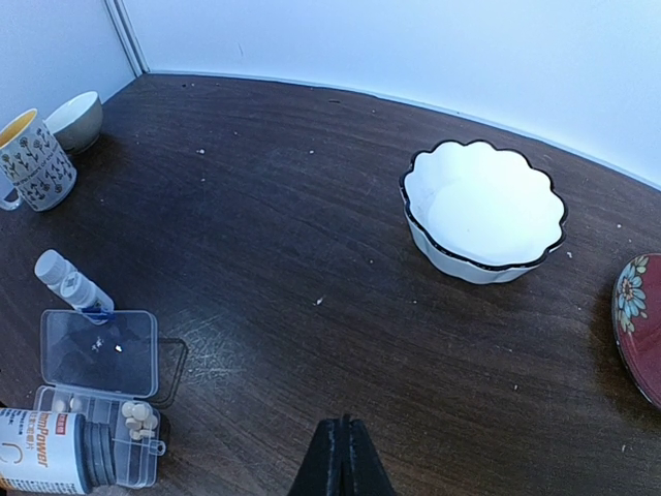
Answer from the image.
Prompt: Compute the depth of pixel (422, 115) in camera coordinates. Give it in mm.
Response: 405 mm

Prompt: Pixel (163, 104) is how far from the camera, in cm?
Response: 49.1 cm

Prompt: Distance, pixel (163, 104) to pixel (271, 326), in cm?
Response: 43.8 cm

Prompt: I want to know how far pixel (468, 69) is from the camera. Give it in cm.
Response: 37.3 cm

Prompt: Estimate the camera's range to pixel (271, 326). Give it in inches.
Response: 10.1 in

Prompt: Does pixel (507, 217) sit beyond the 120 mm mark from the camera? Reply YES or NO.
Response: YES

